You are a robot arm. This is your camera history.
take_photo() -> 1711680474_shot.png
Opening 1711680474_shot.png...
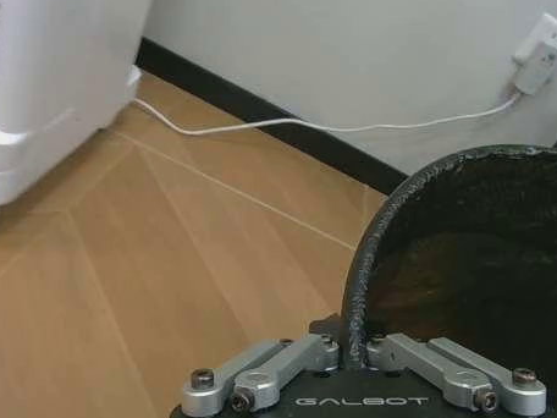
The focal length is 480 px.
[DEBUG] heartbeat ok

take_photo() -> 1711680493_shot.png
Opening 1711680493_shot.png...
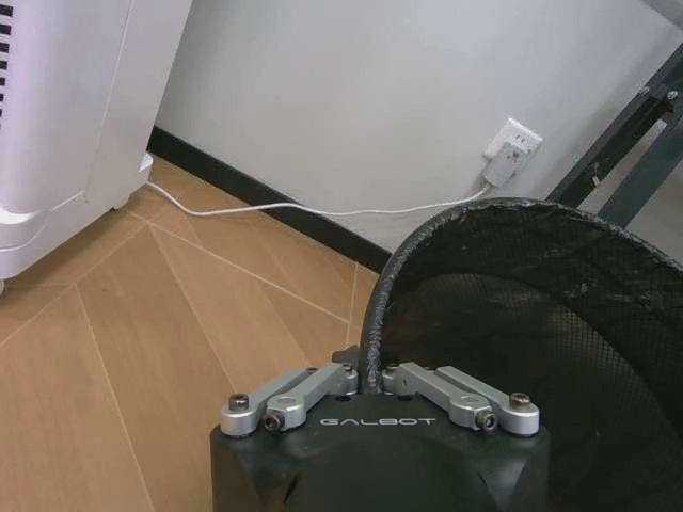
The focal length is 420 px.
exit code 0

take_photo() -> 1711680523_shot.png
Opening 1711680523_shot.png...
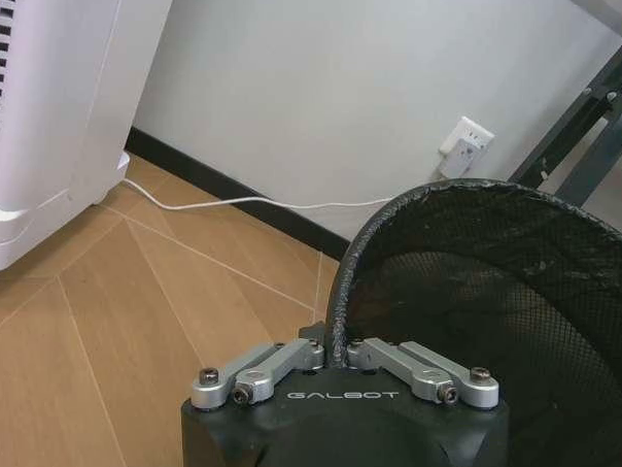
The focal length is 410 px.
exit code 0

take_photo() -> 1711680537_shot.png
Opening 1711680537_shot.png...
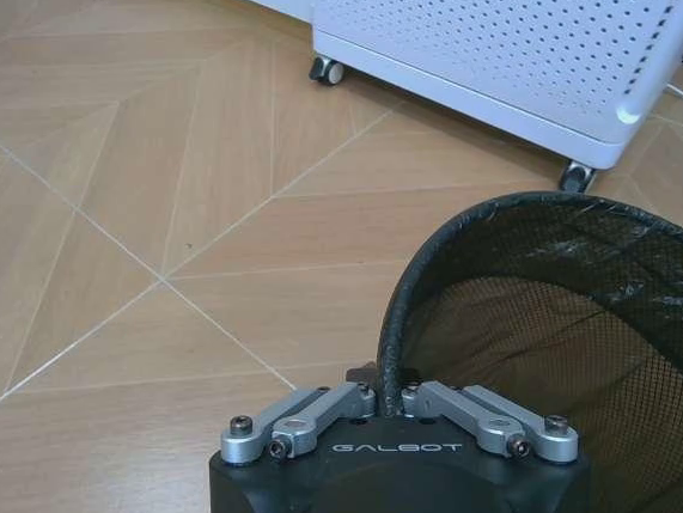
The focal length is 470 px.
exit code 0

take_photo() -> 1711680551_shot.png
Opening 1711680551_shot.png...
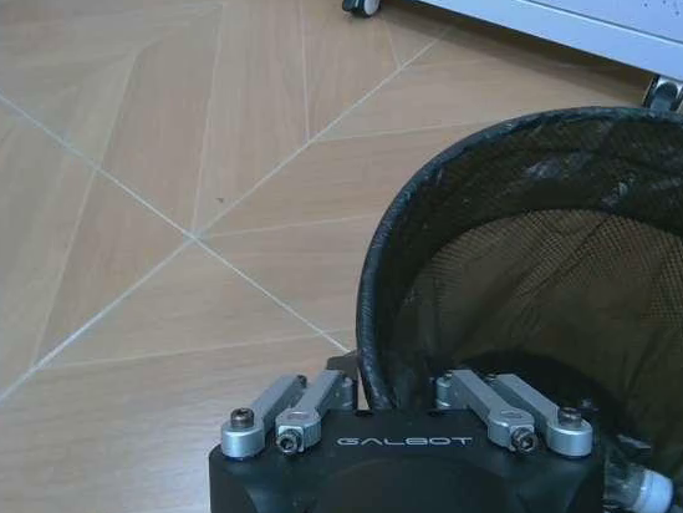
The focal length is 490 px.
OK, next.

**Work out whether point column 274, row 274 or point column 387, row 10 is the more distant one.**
point column 387, row 10

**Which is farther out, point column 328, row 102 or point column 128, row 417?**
point column 328, row 102

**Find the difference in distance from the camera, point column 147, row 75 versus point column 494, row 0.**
roughly 13.2 cm

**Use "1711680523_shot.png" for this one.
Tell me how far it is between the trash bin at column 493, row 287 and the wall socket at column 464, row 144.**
roughly 63.3 cm

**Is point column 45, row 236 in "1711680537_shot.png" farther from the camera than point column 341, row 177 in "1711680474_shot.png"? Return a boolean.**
false

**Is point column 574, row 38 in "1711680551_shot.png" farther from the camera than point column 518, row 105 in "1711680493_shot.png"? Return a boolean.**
false

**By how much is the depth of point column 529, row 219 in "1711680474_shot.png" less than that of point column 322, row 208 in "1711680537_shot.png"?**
43.9 cm

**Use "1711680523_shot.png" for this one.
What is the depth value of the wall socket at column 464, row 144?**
roughly 84.2 cm

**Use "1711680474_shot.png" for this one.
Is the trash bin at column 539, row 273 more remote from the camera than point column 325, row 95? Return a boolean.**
false

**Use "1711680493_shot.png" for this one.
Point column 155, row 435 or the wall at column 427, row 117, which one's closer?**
point column 155, row 435

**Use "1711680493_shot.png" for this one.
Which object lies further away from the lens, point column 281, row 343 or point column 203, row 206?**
point column 203, row 206

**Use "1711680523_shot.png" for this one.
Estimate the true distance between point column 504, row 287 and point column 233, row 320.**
roughly 48.3 cm

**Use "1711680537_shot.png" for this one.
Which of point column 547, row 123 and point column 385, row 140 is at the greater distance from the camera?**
point column 385, row 140

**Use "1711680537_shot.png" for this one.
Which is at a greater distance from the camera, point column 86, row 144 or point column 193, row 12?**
point column 193, row 12

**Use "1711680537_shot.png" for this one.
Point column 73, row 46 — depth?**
roughly 103.6 cm

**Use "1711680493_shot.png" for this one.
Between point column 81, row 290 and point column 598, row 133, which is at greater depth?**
point column 598, row 133

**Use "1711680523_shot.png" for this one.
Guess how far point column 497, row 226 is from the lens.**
roughly 26.4 cm

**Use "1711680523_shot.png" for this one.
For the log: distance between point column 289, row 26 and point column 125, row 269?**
roughly 54.7 cm

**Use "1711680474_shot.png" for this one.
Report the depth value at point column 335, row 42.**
roughly 85.7 cm

